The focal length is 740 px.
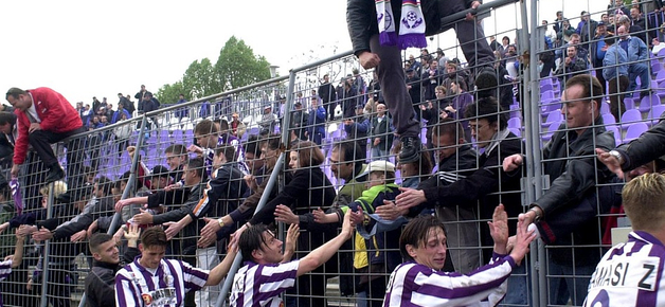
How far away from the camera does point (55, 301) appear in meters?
9.50

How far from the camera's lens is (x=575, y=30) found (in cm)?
432

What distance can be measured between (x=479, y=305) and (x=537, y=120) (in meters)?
1.15

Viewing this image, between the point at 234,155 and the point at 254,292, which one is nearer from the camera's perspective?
the point at 254,292

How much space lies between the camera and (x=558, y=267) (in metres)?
4.30

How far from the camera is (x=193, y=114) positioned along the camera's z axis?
306 inches

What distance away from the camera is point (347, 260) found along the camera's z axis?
570cm

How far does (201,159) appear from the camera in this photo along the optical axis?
7.15 meters

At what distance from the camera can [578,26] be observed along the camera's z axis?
4.30 m

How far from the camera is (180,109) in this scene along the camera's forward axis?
7948mm

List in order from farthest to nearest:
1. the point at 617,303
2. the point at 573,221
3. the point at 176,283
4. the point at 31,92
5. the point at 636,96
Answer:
the point at 31,92 → the point at 176,283 → the point at 636,96 → the point at 573,221 → the point at 617,303

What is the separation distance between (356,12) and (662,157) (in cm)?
244

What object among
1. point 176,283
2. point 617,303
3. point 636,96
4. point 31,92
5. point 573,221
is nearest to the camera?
point 617,303

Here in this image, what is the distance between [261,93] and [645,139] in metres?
4.02

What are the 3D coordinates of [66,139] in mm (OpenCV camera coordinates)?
(-3548, -189, 9939)

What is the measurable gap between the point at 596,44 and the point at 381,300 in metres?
2.26

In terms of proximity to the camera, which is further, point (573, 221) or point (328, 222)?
point (328, 222)

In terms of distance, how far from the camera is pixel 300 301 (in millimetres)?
6111

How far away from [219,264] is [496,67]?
3.25 m

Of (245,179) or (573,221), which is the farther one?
(245,179)

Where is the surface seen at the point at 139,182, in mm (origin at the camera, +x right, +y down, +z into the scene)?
(-2124, 321, 8165)

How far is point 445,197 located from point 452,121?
545 mm

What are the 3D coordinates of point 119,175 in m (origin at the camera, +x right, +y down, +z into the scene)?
(-2.48, 0.25, 8.64)
